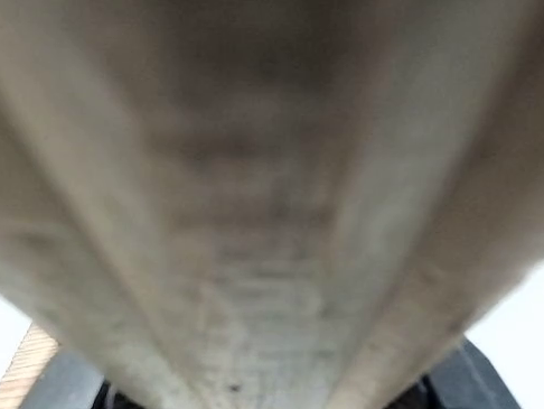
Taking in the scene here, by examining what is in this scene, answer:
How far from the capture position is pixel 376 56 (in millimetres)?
39

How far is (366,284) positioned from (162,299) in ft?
0.08

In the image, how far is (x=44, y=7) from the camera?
3.3 cm

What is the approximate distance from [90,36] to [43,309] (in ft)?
0.11

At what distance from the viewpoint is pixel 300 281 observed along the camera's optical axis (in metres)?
0.04

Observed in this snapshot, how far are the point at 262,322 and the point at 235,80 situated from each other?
29mm

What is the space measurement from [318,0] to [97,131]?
0.076ft

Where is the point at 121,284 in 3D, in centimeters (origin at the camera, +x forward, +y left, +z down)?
(3.7, 1.7, 0.9)

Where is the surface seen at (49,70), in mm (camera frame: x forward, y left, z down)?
(35, 23, -14)

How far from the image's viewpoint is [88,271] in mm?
37

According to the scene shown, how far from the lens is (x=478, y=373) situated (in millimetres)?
52

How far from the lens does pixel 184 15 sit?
32 mm

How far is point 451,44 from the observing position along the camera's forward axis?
1.60 inches

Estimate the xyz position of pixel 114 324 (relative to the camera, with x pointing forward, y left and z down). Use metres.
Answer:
(0.043, 0.021, 0.016)

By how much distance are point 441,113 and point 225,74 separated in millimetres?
25

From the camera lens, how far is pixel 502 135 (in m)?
0.04

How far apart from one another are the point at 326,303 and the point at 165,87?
2.9cm

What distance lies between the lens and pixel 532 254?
0.154 ft
